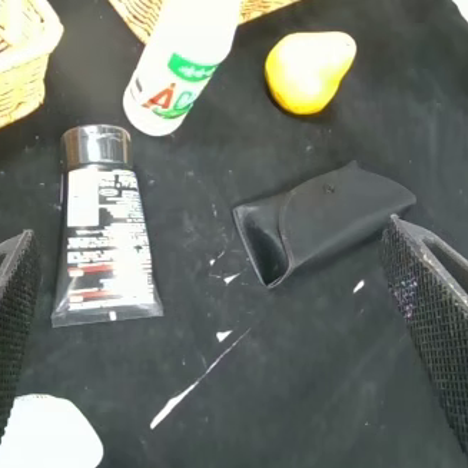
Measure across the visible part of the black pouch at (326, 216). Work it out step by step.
True span ≈ 6.4 cm
Endpoints: (308, 180), (343, 249)
Span in pixels = √((343 - 308)² + (249 - 180)²) = 77 px
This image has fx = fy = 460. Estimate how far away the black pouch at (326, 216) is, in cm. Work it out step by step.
Depth = focal length × true span / span in pixels = 460 × 6.4 / 77 = 38.2 cm
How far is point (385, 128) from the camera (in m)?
0.497
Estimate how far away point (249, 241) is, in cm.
37.6
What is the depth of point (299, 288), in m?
0.378
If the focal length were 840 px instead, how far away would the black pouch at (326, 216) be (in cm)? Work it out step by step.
Depth = focal length × true span / span in pixels = 840 × 6.4 / 77 = 69.8 cm
